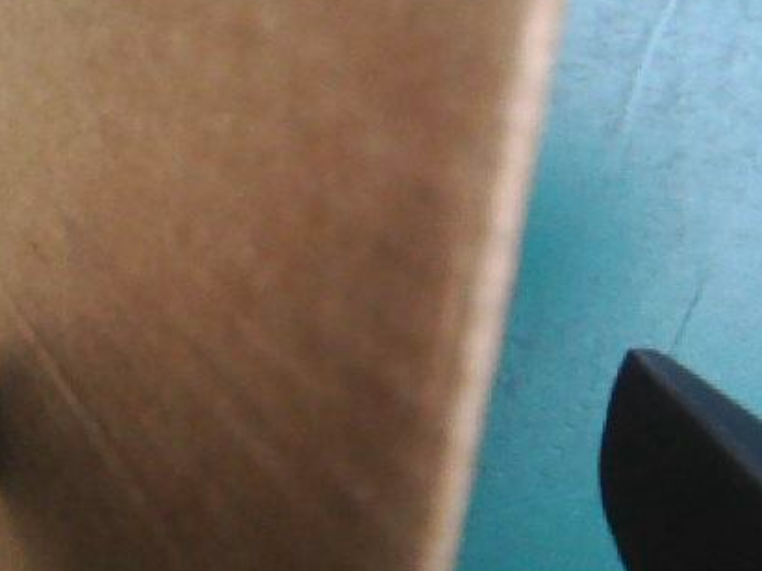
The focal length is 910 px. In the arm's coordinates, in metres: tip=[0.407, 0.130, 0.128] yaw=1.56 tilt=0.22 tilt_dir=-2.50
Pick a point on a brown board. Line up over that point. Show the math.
Brown board: pixel (280, 49)
Going straight down, the gripper lands at: (298, 408)
Offset right in the image ~ 0.002 m
Offset up in the image ~ 0.050 m
Image right, in the arm's axes = (cos(yaw), sin(yaw)) = (cos(1.56), sin(1.56)) = (0.011, 1.000)
Image up, in the arm's axes = (-sin(yaw), cos(yaw)) = (-1.000, 0.011)
Move = offset right * image right + offset up * image up = 0.002 * (0.011, 1.000) + 0.050 * (-1.000, 0.011) = (-0.050, 0.003) m
Goal = tip + move = (0.407, 0.130) + (-0.050, 0.003) = (0.357, 0.133) m
Length of the move = sqrt((-0.050)**2 + 0.003**2) = 0.050 m
Lined up to begin with (within 0.02 m)? 0.050 >= 0.02, so no
